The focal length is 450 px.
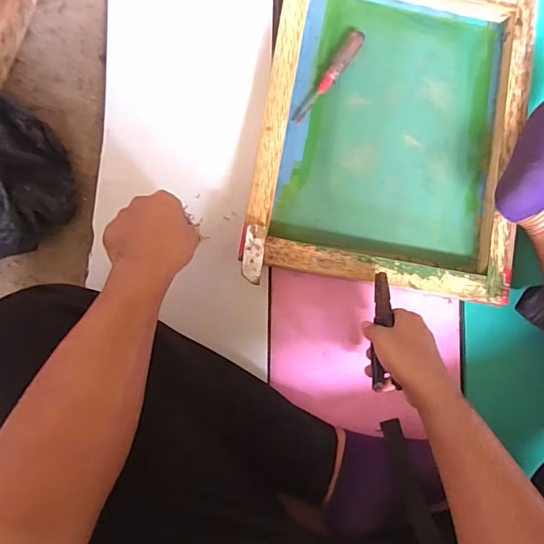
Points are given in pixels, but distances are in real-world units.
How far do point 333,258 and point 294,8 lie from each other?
1.144 ft

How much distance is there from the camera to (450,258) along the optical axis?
624 mm

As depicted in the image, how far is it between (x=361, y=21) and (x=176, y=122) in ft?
1.02

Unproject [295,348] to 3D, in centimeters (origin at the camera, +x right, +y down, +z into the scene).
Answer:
(3.7, 10.6, 61.9)

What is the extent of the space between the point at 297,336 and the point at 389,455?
193 mm

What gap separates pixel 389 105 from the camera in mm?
638

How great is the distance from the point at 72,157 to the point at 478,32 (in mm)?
626

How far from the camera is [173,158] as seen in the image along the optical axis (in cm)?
64.4

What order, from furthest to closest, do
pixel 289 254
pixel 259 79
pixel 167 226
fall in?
pixel 259 79
pixel 289 254
pixel 167 226

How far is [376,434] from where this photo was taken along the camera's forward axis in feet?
1.85

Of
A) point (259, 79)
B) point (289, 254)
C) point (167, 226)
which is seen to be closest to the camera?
point (167, 226)

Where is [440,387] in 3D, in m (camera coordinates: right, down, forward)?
(0.169, 0.115, 0.431)

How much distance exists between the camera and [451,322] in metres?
0.62

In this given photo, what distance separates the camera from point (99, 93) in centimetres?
65.5

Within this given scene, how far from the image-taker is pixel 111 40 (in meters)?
0.65

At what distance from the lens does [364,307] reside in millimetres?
620

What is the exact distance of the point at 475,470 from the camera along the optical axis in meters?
0.38

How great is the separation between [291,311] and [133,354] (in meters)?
0.25

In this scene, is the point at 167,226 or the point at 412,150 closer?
the point at 167,226

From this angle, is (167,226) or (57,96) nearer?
(167,226)

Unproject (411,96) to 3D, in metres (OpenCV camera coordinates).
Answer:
(0.207, -0.258, 0.638)

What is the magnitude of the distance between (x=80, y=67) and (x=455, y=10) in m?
0.55

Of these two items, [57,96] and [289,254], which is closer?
[289,254]
